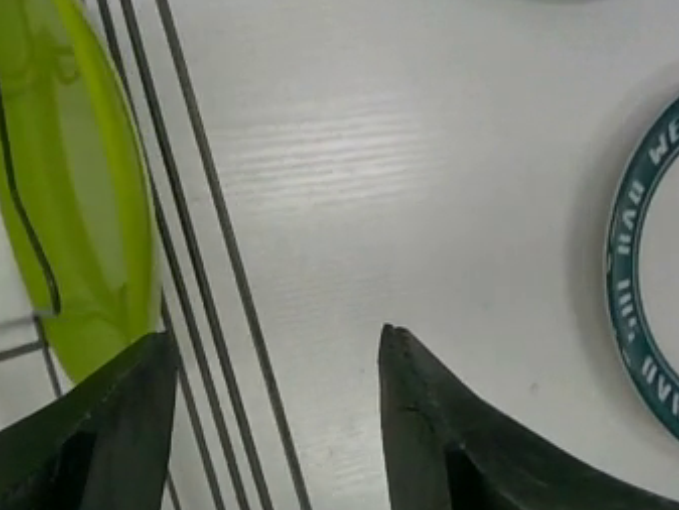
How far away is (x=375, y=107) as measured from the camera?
0.348 metres

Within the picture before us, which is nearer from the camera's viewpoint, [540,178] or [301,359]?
[301,359]

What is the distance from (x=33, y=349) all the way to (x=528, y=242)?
219mm

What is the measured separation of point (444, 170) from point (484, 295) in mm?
59

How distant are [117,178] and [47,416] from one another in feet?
0.294

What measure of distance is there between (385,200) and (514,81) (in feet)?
0.272

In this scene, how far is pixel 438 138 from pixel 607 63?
9.4 centimetres

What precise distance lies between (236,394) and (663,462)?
0.209m

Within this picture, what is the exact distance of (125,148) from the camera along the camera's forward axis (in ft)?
0.589

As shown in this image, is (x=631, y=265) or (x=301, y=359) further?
(x=631, y=265)

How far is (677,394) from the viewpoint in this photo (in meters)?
0.378

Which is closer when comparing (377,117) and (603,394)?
(377,117)

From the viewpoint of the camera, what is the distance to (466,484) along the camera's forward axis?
0.256 ft

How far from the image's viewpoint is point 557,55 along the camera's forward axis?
371 millimetres

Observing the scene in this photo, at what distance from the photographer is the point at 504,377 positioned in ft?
1.198

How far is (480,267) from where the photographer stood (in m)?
0.362

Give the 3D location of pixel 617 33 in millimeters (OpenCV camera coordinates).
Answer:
(131, -105, 380)

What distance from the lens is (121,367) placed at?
11.9 cm

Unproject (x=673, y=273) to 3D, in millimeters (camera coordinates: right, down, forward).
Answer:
(158, 9, 384)

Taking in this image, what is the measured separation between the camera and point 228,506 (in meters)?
0.329

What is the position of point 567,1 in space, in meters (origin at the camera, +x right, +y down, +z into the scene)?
(0.106, -0.118, 0.373)
